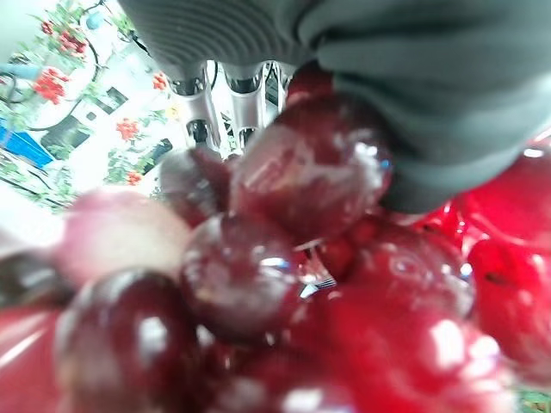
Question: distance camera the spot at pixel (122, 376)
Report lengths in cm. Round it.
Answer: 6

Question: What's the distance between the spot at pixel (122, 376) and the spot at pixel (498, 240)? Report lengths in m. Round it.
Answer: 0.11

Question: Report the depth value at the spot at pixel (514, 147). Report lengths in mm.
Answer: 63

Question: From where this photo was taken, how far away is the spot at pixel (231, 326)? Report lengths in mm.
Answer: 66

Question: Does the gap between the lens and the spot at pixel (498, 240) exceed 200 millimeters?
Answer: No

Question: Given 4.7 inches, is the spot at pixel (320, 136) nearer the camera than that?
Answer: Yes

